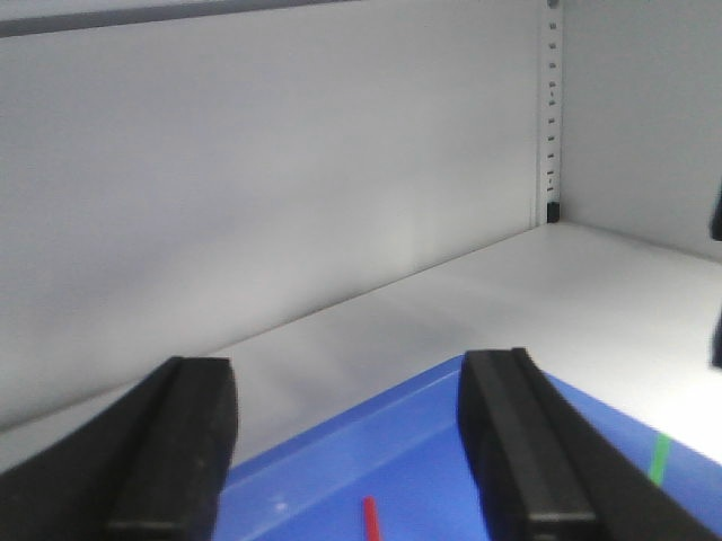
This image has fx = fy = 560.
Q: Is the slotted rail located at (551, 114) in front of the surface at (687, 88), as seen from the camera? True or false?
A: false
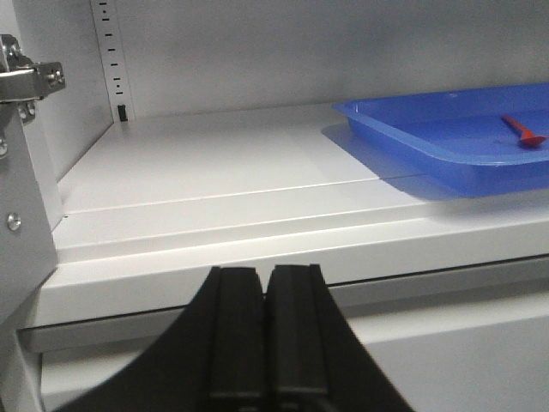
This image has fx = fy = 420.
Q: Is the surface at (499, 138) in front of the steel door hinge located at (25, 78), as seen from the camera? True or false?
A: false
